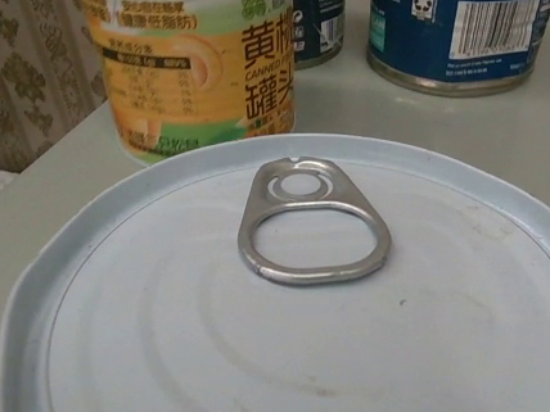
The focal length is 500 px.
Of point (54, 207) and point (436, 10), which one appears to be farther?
point (436, 10)

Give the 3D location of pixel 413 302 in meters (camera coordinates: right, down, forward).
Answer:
(0.026, 0.018, 0.094)

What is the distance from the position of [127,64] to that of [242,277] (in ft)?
0.317

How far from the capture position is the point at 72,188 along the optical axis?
18.6cm

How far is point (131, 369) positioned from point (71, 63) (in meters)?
0.654

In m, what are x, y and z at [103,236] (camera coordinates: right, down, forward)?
(-0.037, 0.007, 0.113)

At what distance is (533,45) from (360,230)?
0.534 ft

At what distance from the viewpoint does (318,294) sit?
9.7 centimetres

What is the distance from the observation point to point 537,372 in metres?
0.078

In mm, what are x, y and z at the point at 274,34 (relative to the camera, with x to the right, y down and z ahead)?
(0, -58, 168)

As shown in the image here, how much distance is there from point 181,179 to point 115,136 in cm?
9.2

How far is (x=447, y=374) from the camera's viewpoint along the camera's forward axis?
8.0 cm

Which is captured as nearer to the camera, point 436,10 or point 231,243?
point 231,243

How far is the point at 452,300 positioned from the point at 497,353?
0.014 m

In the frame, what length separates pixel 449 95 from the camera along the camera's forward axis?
0.740ft

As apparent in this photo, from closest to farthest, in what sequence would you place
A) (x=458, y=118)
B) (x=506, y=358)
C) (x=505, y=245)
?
(x=506, y=358)
(x=505, y=245)
(x=458, y=118)

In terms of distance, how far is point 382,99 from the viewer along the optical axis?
228 millimetres

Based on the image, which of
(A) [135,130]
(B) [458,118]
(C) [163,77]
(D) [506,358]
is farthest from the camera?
(B) [458,118]

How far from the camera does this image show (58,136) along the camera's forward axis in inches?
29.51

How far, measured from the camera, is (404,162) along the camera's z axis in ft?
0.443

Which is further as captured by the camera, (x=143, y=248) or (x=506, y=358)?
(x=143, y=248)

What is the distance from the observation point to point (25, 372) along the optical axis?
0.267 ft

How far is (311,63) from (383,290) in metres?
0.181
